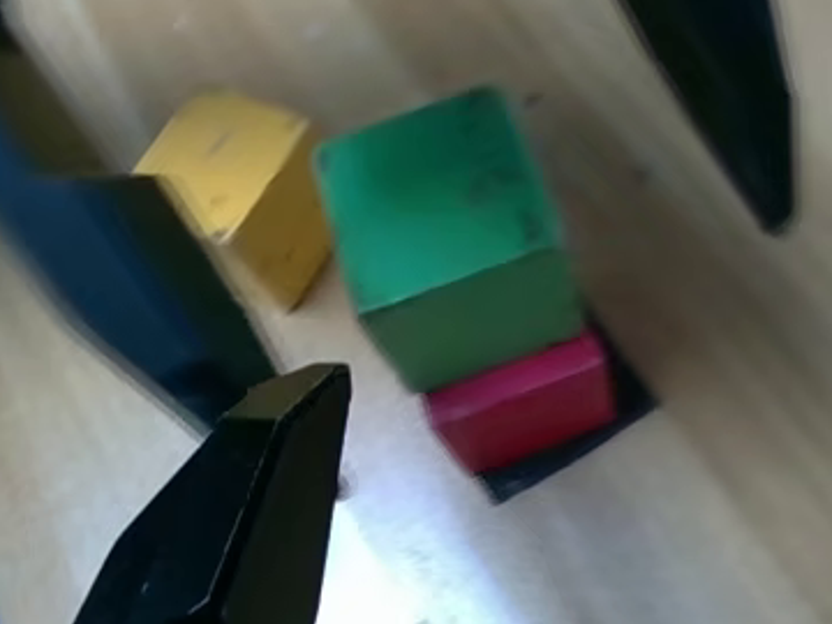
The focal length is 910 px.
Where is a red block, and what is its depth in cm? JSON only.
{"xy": [523, 398], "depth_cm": 19.7}
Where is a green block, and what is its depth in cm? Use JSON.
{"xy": [444, 248], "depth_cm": 16.7}
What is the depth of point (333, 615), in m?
0.22
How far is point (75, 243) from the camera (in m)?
0.12
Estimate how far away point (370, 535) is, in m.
0.23
